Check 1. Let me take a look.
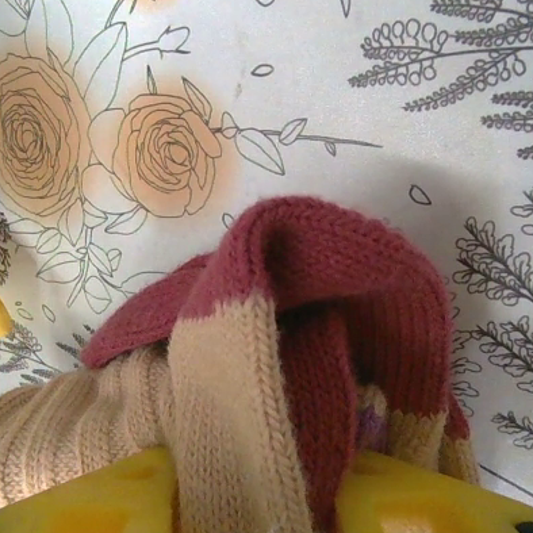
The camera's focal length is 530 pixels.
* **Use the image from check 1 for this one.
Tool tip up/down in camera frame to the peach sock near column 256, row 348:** up
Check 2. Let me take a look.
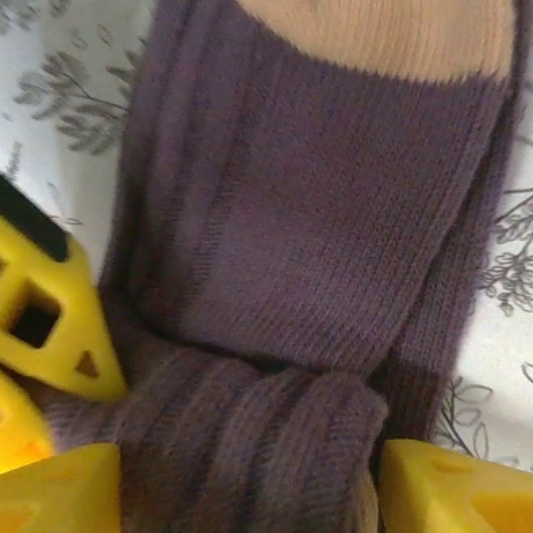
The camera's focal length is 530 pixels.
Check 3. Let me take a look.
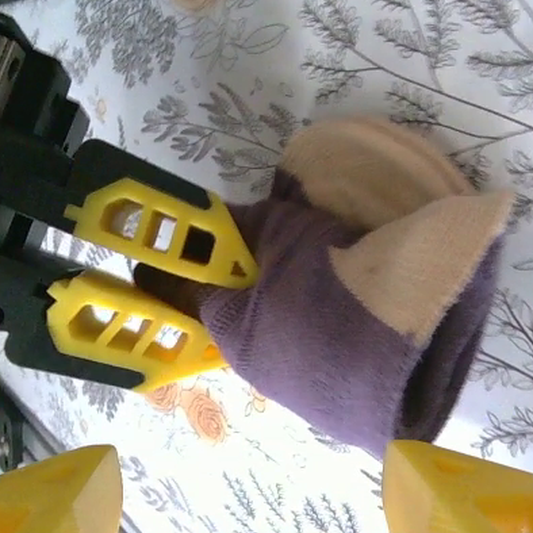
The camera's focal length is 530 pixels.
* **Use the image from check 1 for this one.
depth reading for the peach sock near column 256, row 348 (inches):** 2.4
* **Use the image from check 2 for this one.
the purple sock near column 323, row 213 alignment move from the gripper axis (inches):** 0.6 to the right and 1.4 up
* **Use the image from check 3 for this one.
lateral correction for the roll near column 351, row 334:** right
